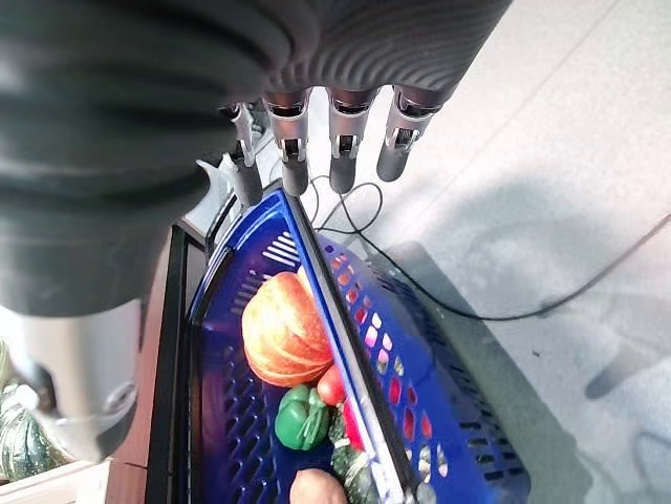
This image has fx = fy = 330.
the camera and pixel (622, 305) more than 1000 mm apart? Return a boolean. false
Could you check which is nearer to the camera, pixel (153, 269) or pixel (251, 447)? pixel (153, 269)
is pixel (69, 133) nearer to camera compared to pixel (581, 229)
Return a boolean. true
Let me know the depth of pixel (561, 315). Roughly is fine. 449 mm
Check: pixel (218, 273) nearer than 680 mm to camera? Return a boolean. true
